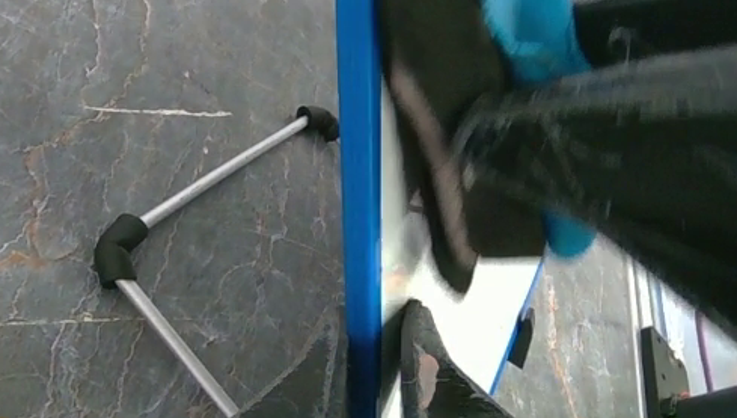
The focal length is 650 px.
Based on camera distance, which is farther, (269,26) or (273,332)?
(269,26)

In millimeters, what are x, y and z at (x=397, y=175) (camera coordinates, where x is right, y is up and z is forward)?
(5, 6, 114)

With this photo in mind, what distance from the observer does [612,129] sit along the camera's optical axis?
93mm

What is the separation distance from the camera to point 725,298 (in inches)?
4.04

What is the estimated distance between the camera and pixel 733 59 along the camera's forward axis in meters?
0.082

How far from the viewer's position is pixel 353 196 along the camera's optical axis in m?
0.109

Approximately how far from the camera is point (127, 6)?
0.869ft

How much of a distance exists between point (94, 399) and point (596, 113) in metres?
0.161

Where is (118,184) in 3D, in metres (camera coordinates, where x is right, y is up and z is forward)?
(-0.085, 0.008, 0.225)

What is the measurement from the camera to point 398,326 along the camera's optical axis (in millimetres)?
128

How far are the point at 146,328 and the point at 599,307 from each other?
393 mm

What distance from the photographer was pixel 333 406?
0.088m

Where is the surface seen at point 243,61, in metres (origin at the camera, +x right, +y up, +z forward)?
(-0.057, 0.068, 0.305)

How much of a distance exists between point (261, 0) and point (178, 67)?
8.4 cm

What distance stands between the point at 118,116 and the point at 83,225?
0.048 metres

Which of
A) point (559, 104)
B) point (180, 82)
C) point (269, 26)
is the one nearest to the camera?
point (559, 104)

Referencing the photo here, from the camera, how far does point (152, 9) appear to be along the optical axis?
0.275 meters

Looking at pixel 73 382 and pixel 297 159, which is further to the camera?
pixel 297 159

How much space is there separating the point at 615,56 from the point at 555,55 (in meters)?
0.013

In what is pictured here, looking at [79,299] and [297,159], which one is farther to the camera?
[297,159]

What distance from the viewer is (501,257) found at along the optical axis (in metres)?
0.126

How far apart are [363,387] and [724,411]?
46.4cm

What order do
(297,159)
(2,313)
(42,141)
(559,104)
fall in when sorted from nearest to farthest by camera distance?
(559,104)
(2,313)
(42,141)
(297,159)
